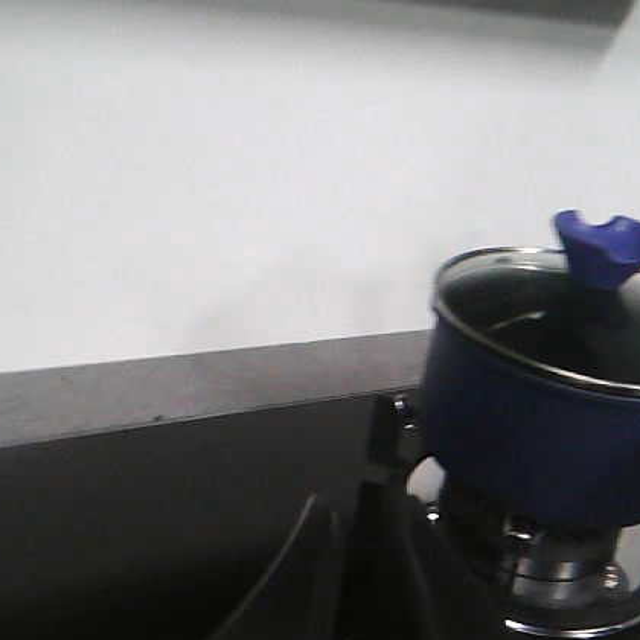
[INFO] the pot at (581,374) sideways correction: right 0.100 meters
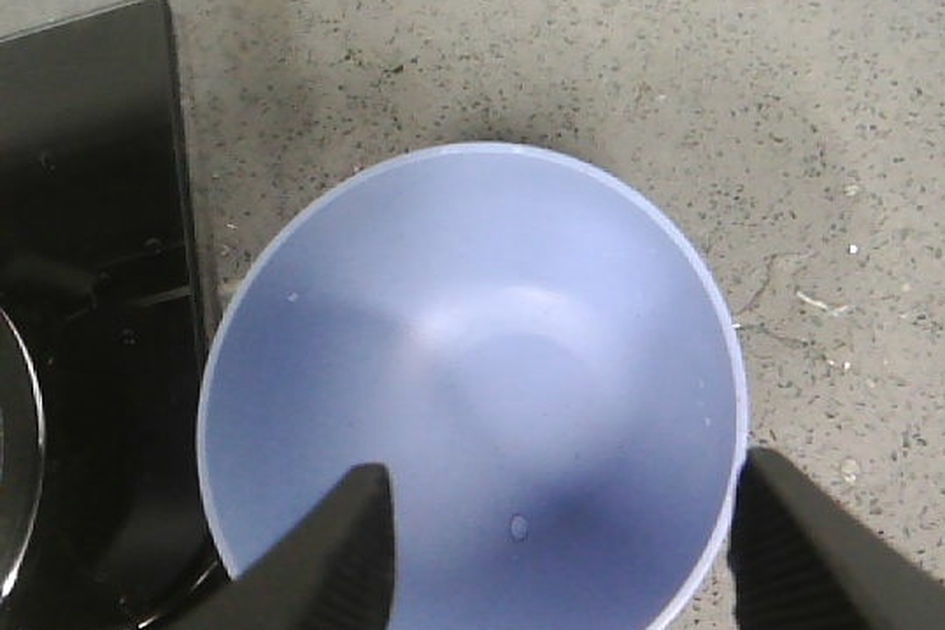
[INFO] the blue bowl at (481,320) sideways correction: left 0.029 meters
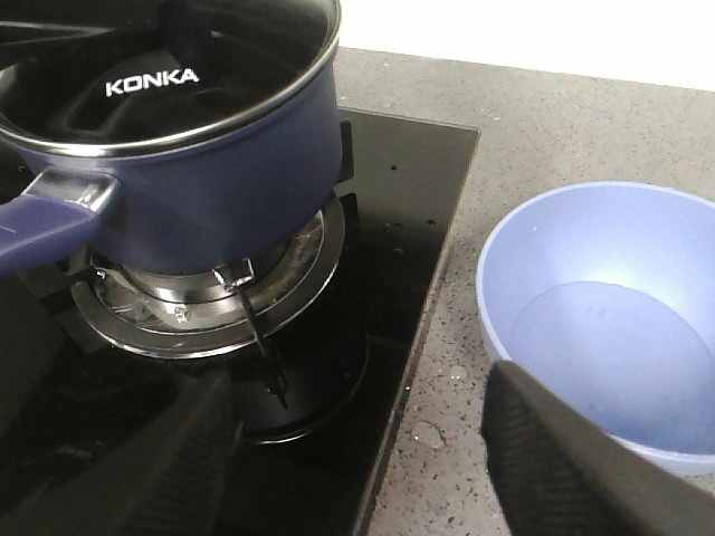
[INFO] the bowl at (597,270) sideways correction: right 0.135 meters
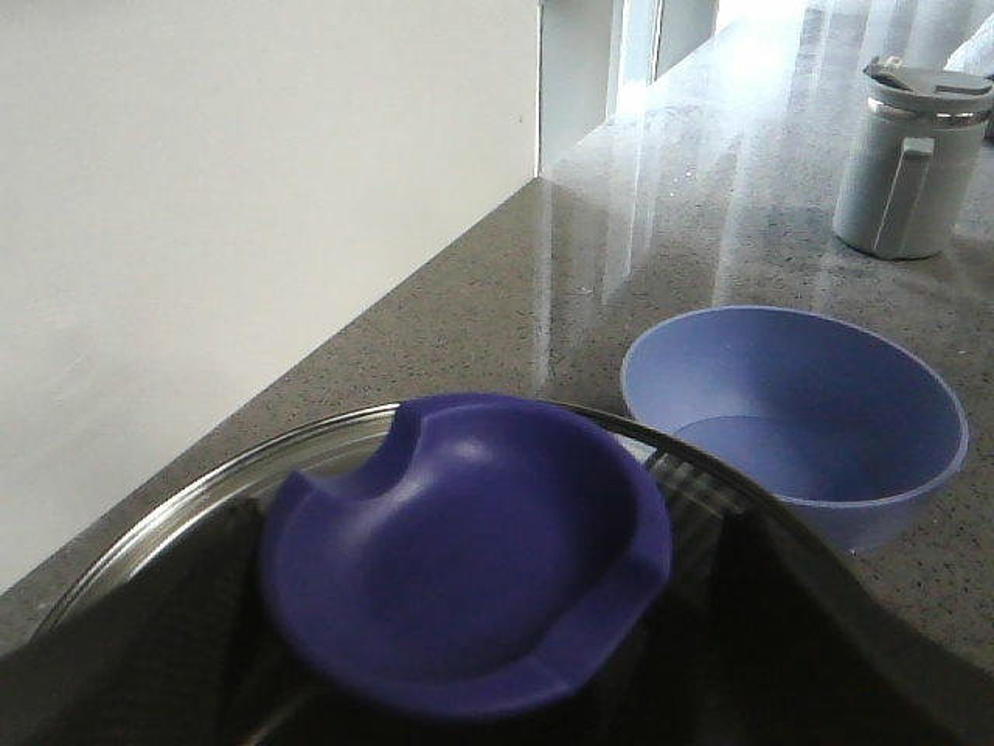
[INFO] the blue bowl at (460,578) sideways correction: left 0.005 meters
